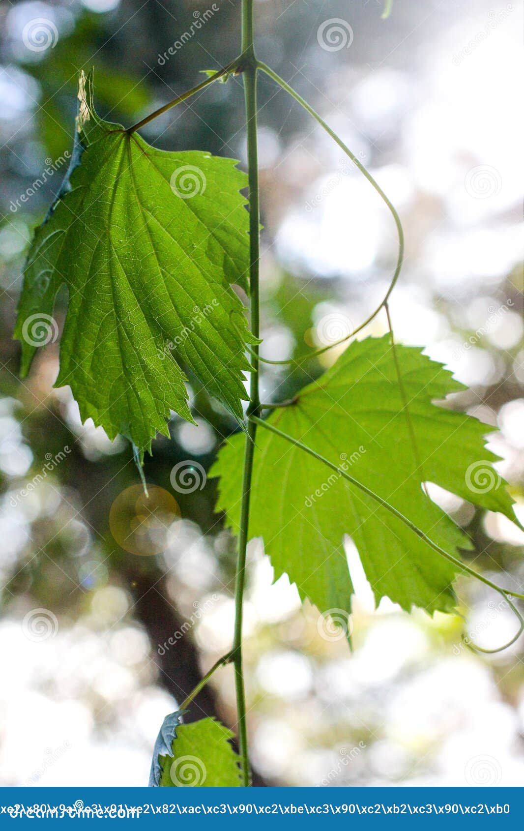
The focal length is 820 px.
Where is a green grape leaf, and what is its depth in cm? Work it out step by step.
Location: (141, 279)
Endpoints: (88, 76), (148, 445)
Size in the image = sqrt((148 - 88)**2 + (445 - 76)**2) = 374 px
Physical size ~ 11.0 cm
Depth = focal length * physical size / size in the image = 820 * 11.0 / 374 = 24.1 cm
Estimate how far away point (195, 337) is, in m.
0.24
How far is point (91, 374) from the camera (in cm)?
24.4
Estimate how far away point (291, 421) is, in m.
0.33
